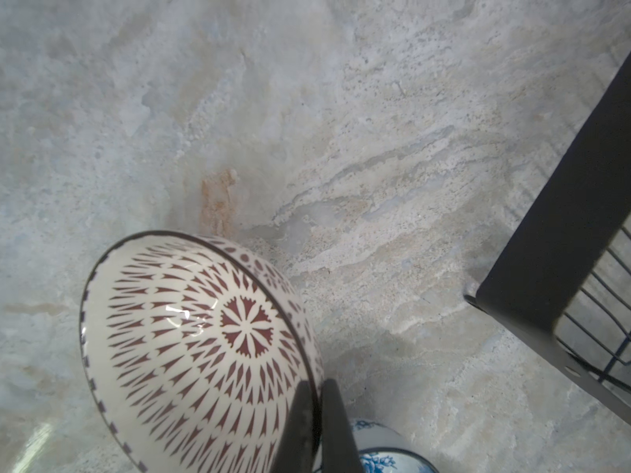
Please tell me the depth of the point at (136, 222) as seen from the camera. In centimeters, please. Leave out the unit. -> 14.8
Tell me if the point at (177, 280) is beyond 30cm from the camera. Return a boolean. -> False
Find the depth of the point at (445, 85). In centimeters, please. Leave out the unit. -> 17.2
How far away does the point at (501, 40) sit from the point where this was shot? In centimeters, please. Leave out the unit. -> 17.5
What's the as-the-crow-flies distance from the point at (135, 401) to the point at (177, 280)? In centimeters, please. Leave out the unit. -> 5.6
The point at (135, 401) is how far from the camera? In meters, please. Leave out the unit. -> 0.125
